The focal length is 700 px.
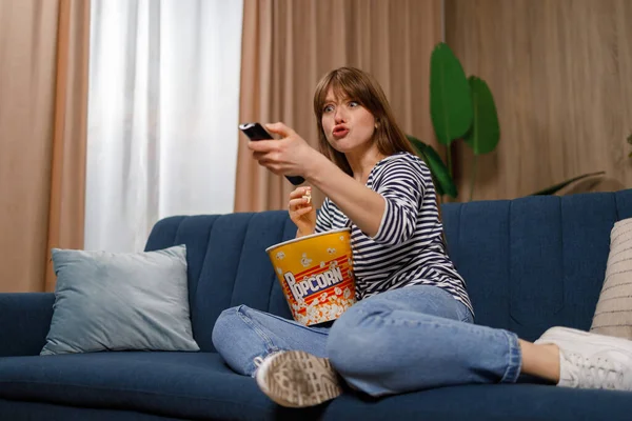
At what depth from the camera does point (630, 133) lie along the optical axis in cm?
317

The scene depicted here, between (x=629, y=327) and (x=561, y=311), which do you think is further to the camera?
(x=561, y=311)

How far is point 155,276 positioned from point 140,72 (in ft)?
4.00

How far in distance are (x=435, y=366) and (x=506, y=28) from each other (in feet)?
9.78

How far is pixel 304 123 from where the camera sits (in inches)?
135

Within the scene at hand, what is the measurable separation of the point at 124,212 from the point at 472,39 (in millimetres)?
2124

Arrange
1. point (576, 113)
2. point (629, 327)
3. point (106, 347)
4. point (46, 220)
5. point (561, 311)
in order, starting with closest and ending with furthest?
point (629, 327) < point (561, 311) < point (106, 347) < point (46, 220) < point (576, 113)

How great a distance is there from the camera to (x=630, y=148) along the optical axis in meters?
3.16

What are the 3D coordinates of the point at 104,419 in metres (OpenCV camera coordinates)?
(-0.48, 0.48, 1.59)

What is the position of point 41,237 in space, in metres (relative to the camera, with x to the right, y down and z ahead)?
(-1.03, 0.10, 2.63)

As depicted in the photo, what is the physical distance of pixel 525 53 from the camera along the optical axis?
11.8ft

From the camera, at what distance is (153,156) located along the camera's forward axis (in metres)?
3.04

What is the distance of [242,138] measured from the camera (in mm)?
3197

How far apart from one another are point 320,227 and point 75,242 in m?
1.30

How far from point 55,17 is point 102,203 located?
755mm

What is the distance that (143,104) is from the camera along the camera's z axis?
303cm

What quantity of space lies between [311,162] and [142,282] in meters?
1.06

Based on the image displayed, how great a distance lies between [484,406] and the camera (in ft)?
3.36

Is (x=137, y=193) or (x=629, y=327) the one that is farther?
(x=137, y=193)

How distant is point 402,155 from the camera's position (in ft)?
5.23

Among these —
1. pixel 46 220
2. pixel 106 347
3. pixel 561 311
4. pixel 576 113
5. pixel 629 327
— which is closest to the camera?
pixel 629 327

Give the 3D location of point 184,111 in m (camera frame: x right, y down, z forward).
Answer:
(-0.59, -0.45, 3.16)

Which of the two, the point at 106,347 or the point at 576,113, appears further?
the point at 576,113
